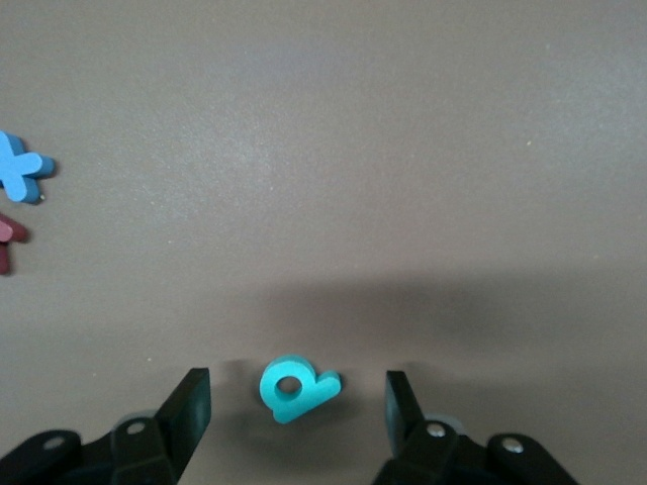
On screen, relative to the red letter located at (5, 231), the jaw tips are lower.
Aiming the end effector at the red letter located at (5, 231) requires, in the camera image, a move up.
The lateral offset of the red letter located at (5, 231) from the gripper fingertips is 13 cm to the left.
